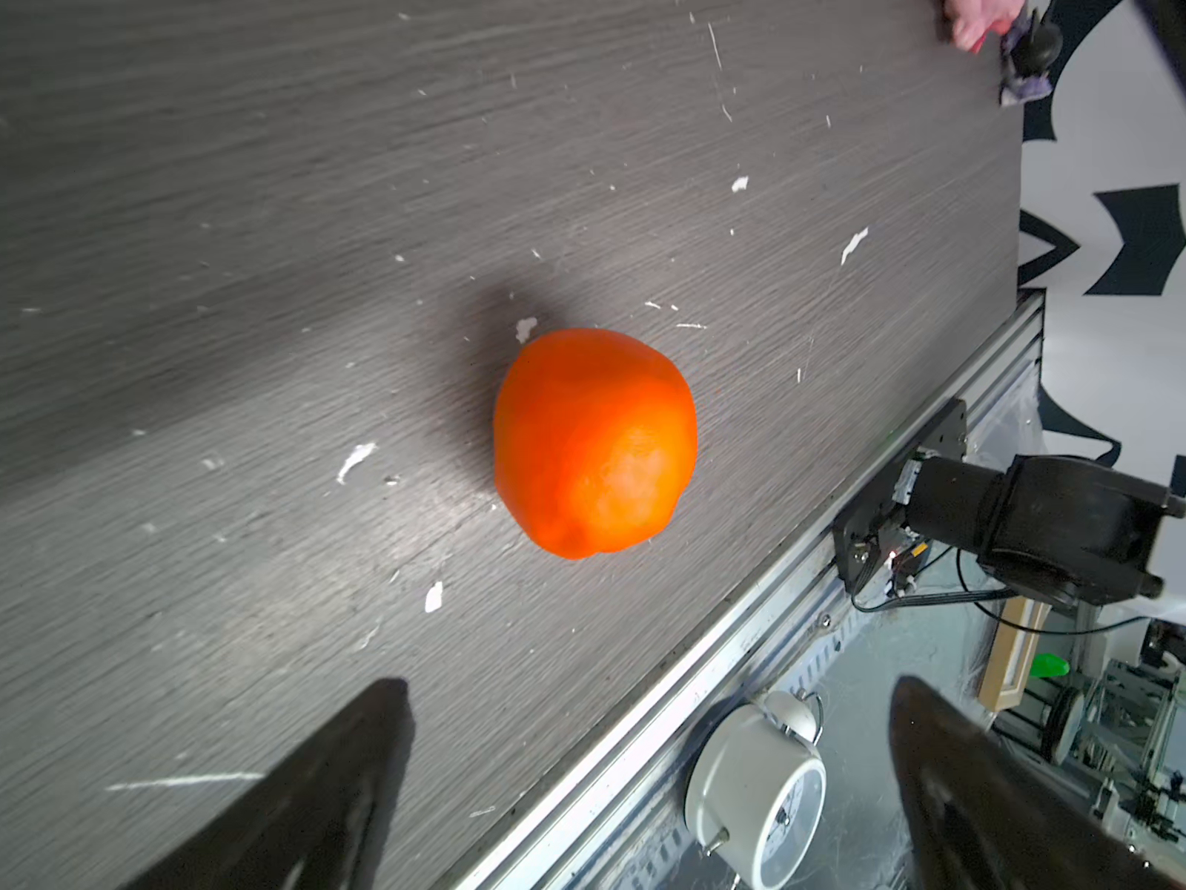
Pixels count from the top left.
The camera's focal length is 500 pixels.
Q: Please report the distance between the lens and the orange.
A: 14.6 centimetres
Q: With the gripper opened to 4 centimetres, will the orange fit between the fingers?
A: no
